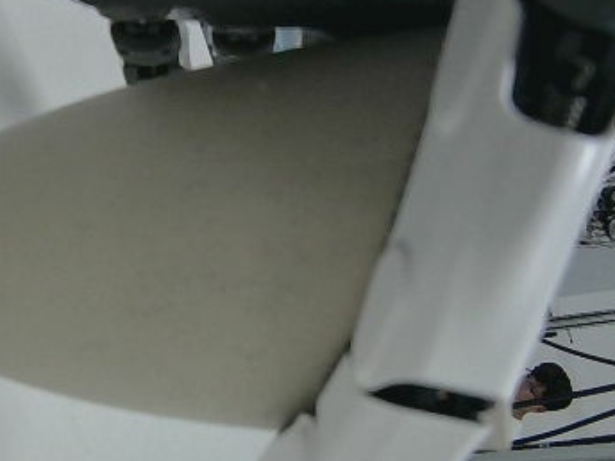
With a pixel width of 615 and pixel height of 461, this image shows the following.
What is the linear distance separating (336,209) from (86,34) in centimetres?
28.8

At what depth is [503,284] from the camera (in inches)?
3.27

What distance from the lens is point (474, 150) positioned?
81mm

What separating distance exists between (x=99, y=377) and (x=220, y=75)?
50mm

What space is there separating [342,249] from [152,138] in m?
0.034

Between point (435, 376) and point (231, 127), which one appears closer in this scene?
point (435, 376)

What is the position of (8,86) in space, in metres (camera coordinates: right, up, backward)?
(-0.106, 0.051, -0.287)

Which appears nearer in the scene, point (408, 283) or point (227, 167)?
point (408, 283)

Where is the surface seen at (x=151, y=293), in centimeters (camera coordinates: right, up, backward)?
(-2.2, -0.9, -11.4)

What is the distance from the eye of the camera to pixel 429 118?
86mm

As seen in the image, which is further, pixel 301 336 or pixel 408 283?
pixel 301 336

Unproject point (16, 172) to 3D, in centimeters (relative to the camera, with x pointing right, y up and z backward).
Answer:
(-4.6, 0.9, -12.9)

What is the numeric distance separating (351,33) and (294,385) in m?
0.048

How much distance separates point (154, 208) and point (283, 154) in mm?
20

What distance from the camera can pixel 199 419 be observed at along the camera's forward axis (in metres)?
0.126

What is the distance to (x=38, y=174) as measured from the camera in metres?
0.126

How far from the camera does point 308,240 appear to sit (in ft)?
0.345

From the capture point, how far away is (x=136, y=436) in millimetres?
346

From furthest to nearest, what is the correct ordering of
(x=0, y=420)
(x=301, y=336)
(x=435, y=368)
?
(x=0, y=420), (x=301, y=336), (x=435, y=368)

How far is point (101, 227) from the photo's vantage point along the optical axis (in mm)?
117

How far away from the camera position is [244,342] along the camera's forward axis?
0.363ft

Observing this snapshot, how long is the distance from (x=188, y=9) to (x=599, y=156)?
0.051 metres

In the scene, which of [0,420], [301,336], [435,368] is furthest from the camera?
[0,420]
